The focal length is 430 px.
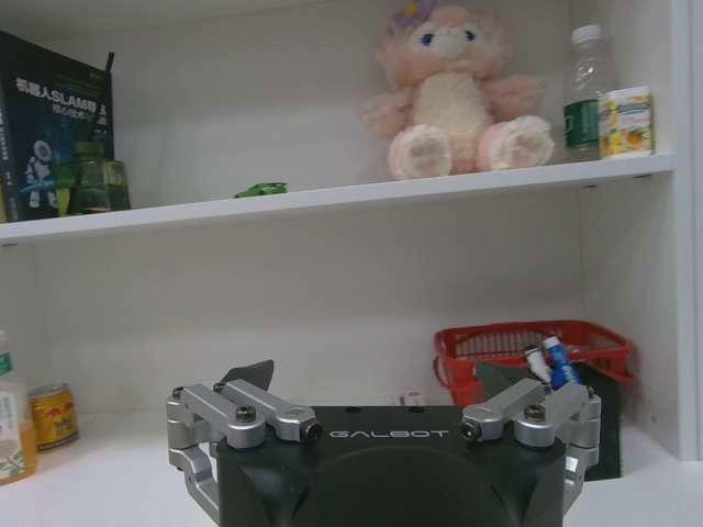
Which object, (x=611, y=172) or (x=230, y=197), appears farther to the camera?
(x=230, y=197)

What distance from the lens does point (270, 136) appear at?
2.380 feet

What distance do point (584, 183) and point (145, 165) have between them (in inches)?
27.33

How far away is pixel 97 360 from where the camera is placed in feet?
2.619

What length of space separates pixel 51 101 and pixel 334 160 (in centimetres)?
43.1

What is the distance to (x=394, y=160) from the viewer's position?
0.518 meters

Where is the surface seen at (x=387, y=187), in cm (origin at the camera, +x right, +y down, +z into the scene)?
(3.9, -9.3, 48.3)

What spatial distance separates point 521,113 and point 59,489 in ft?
2.579

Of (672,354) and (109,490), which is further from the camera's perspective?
(109,490)

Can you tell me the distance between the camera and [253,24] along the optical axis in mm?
708

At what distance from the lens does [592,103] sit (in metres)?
0.535

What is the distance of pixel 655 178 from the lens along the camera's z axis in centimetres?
48.9

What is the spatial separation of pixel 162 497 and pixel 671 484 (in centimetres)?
57.3

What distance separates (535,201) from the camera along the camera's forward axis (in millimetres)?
699

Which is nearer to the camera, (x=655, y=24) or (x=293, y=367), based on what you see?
(x=655, y=24)

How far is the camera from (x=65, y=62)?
657 millimetres

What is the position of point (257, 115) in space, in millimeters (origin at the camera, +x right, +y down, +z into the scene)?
(-159, -259, 724)

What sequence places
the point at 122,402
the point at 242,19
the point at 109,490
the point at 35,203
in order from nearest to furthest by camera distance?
the point at 109,490 → the point at 35,203 → the point at 242,19 → the point at 122,402

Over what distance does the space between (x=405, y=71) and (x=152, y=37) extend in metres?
0.448

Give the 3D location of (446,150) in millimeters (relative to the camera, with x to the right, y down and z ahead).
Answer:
(108, -136, 493)

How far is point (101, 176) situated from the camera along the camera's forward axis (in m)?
0.630

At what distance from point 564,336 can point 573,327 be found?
0.072ft

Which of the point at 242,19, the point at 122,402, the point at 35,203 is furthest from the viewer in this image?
the point at 122,402
